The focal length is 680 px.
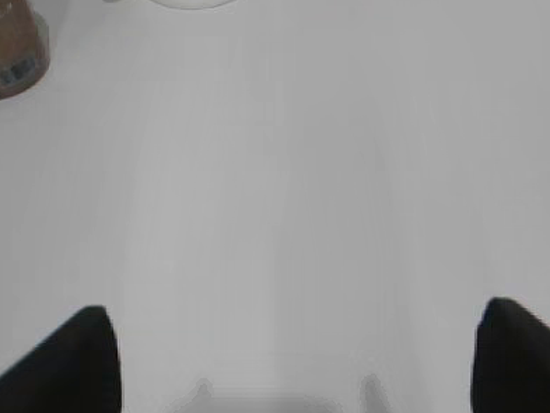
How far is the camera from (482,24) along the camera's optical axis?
417 mm

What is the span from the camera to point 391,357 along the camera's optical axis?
29.4cm

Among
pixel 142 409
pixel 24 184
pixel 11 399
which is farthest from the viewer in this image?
pixel 24 184

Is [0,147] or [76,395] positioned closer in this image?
[76,395]

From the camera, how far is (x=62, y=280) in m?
0.325

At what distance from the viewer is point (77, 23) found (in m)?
0.436

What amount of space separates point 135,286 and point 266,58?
0.163 meters

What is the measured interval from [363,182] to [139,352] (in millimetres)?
137

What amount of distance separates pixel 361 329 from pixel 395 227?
0.189ft

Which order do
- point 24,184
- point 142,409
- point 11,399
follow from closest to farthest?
point 11,399 → point 142,409 → point 24,184

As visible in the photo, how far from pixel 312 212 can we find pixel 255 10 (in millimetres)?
160

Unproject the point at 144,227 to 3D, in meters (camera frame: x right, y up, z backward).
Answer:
(-0.064, -0.010, -0.340)

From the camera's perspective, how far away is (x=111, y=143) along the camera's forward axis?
374 millimetres

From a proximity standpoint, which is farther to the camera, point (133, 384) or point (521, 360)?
point (133, 384)

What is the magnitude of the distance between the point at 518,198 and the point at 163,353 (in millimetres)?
188

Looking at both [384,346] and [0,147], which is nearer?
[384,346]

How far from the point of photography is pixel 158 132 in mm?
377

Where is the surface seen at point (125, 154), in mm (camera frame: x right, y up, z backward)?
(-79, 27, -369)

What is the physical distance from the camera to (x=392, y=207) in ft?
1.115

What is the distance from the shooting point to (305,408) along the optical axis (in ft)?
0.929

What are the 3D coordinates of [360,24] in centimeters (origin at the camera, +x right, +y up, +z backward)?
(5.3, 11.2, -42.1)

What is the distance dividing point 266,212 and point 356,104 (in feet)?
0.287

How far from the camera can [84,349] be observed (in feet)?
0.335
